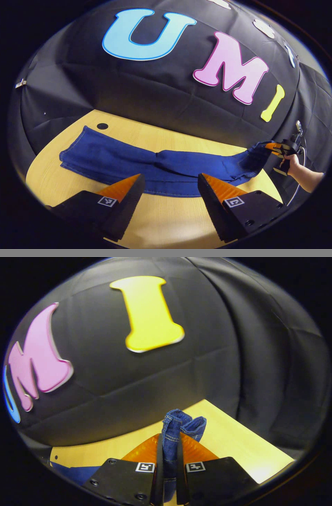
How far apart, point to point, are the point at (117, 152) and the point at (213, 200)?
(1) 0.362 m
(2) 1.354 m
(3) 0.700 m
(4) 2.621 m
(1) 0.362 m
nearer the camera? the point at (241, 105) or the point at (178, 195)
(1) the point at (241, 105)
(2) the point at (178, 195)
(2) the point at (178, 195)
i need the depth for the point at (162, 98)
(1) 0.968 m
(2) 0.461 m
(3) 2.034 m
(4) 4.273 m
(2) 0.461 m
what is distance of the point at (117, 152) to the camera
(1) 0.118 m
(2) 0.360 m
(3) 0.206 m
(2) 0.360 m
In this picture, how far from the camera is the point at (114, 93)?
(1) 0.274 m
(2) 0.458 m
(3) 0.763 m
(2) 0.458 m
